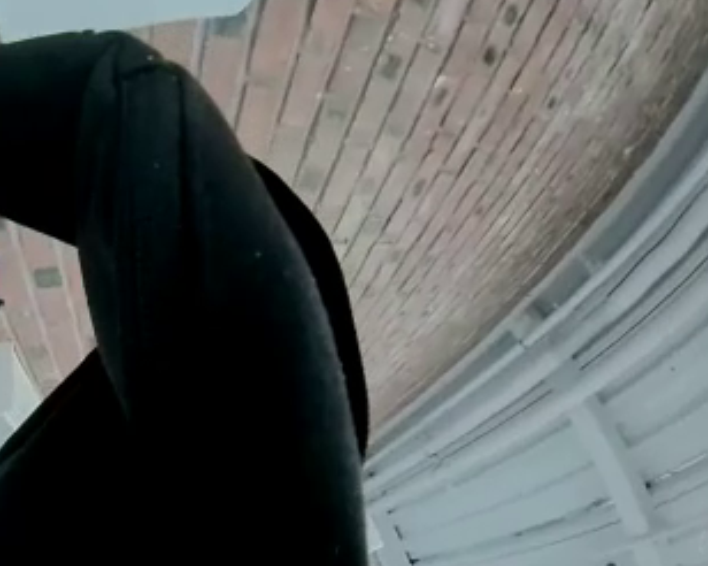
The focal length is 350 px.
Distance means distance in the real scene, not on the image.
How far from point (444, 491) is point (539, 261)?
168.1 centimetres

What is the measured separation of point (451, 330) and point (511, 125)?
32.14 inches

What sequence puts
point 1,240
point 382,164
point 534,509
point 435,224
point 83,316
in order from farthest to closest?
point 534,509, point 435,224, point 382,164, point 83,316, point 1,240

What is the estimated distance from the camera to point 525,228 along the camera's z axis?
108.4 cm

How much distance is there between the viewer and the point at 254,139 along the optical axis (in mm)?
479

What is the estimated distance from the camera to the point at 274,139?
1.632 ft

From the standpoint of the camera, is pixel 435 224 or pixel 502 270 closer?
pixel 435 224

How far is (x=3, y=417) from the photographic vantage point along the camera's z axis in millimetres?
304

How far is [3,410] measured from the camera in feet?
0.99

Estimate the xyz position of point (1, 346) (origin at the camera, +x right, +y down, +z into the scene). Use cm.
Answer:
(-54.9, 6.2, 36.4)

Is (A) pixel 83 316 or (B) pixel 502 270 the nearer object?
(A) pixel 83 316

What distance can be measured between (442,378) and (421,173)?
53.42 inches

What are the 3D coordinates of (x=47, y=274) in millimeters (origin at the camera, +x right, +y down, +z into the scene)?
(-443, -43, 397)

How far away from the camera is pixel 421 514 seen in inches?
89.66

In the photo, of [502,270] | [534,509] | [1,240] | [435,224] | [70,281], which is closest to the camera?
[1,240]

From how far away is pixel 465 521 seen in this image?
2027 millimetres

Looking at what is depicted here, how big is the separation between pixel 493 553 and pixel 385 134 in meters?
2.42

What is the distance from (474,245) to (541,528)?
1748 mm

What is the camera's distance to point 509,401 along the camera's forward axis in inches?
61.28

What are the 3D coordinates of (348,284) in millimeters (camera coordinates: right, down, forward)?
(-13, 2, 836)

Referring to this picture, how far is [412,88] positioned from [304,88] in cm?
18.2

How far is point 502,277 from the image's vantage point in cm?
125.4

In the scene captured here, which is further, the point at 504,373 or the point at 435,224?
the point at 504,373
